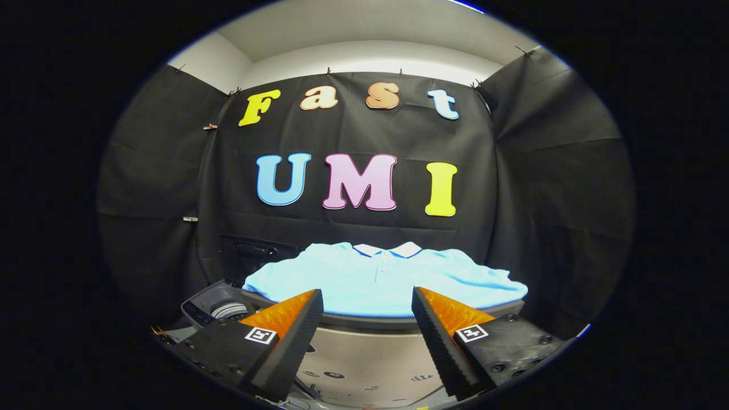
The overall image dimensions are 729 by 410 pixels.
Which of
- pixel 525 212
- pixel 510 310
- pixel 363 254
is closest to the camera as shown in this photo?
pixel 510 310

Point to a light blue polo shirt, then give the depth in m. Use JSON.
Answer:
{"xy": [376, 279], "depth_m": 0.267}

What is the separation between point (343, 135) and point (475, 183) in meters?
0.734

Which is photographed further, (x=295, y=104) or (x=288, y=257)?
(x=295, y=104)

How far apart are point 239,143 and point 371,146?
0.826m

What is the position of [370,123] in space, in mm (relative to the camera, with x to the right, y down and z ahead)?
(3, -538, 886)

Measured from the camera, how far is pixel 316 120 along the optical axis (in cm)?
89.2

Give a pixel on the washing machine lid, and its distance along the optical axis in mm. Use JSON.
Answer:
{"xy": [364, 323], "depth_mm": 173}

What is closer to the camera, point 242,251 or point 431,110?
point 242,251

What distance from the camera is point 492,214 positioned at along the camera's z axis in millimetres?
828

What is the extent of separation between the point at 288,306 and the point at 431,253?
1.099 ft

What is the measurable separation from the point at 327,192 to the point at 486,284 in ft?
2.654

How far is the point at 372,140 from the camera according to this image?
0.885 metres

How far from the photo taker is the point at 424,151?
0.868 metres

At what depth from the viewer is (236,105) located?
2.869 ft

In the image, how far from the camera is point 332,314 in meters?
0.181

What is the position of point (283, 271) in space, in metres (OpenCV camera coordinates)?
(-0.135, 0.106, 0.257)

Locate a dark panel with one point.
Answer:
[198,311]

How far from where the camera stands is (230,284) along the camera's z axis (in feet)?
1.661

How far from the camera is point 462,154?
84.6 cm

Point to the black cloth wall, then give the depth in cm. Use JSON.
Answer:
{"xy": [352, 228], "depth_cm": 88.9}
